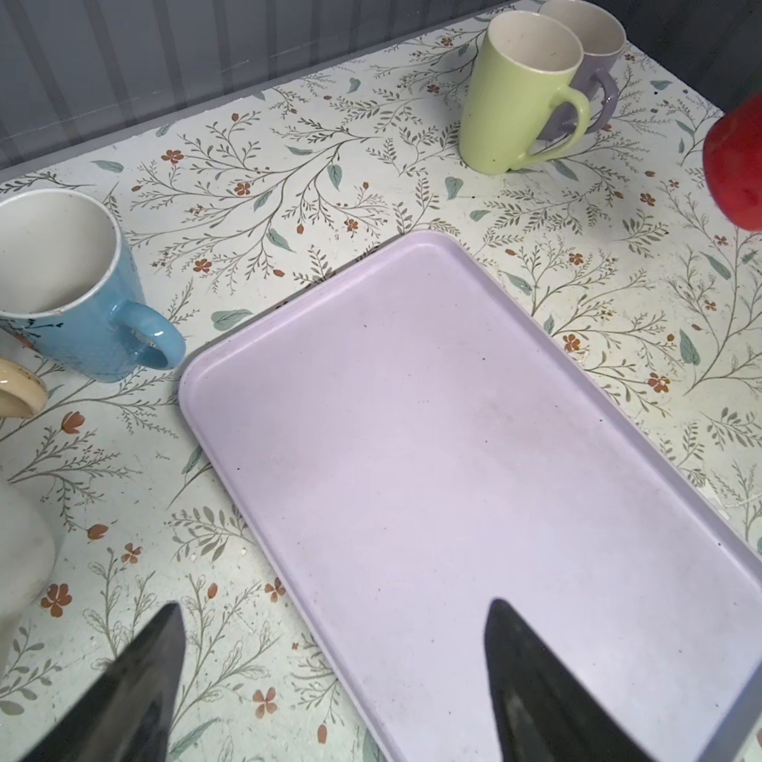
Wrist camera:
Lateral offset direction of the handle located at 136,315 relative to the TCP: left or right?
left
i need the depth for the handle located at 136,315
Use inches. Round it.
9 inches
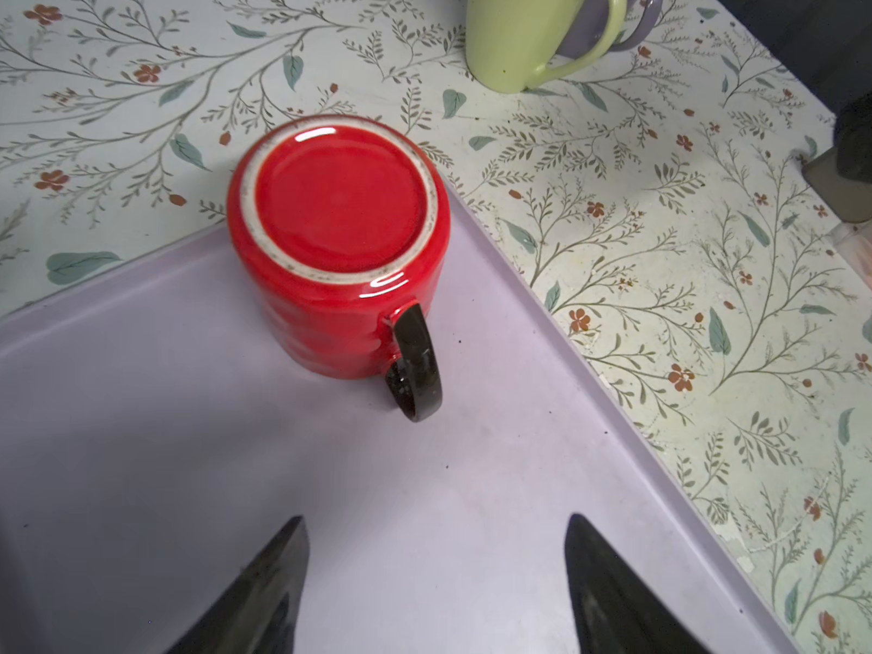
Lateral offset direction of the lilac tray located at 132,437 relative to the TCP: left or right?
left
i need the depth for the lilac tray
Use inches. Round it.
7 inches
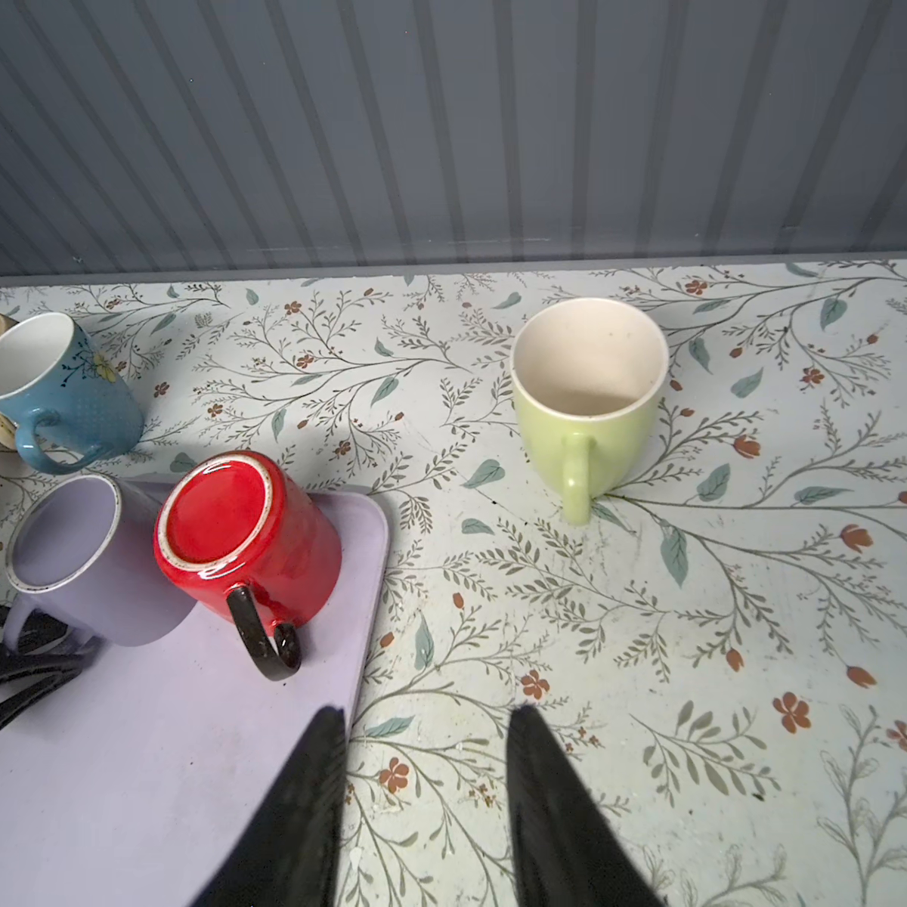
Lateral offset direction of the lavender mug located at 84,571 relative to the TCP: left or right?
left
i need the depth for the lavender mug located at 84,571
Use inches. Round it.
12 inches
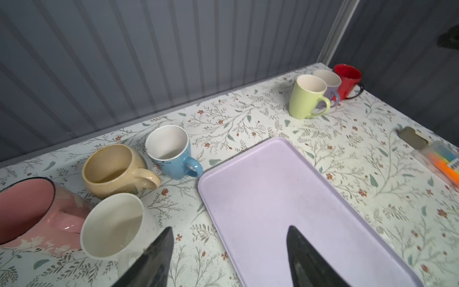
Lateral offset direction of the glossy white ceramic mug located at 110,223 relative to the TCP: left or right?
left
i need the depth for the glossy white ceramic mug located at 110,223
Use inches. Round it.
10 inches
